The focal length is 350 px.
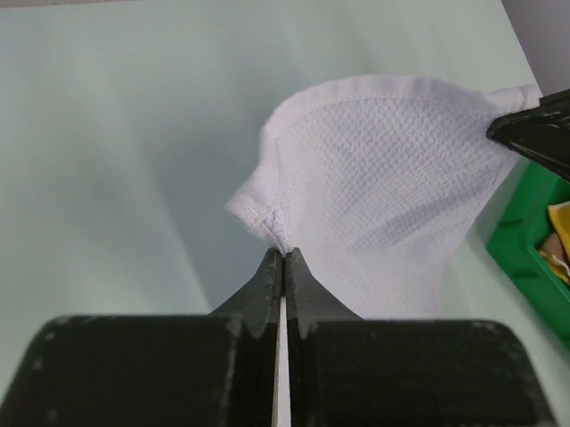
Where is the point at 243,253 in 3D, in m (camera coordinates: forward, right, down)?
(0.313, -0.038, 0.039)

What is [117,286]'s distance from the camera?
0.265m

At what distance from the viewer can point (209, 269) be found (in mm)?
297

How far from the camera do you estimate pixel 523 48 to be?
0.618 meters

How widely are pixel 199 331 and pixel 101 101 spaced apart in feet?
1.016

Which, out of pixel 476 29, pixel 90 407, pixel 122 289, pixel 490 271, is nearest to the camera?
pixel 90 407

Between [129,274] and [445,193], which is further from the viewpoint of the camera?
[129,274]

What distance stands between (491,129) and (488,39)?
0.471 m

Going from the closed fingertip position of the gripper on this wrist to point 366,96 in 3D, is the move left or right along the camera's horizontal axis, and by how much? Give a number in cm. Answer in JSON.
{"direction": "right", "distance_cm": 4.4}

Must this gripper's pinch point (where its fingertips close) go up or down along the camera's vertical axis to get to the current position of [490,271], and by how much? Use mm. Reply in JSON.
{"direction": "down", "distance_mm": 62}

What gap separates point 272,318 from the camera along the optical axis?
7.8cm

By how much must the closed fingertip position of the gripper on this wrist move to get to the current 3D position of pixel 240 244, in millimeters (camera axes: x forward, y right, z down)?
(163, -40, 12)

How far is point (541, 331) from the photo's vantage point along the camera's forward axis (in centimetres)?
46.6

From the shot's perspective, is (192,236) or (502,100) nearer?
(502,100)

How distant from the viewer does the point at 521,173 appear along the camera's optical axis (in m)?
0.500

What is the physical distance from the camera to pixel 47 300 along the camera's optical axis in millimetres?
245

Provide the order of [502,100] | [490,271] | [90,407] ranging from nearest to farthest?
[90,407], [502,100], [490,271]

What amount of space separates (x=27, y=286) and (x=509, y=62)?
0.702 meters

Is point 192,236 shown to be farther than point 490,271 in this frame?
No

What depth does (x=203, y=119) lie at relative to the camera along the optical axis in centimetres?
32.3

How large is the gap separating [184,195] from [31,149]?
0.116 metres

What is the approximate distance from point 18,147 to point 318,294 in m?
0.272

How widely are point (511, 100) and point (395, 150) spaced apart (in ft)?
0.220

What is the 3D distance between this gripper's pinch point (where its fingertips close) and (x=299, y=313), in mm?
70

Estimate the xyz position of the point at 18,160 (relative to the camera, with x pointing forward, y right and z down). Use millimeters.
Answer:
(256, -197, -36)

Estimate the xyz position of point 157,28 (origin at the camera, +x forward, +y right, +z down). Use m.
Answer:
(0.323, -0.119, -0.168)

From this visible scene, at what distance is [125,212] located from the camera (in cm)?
27.9
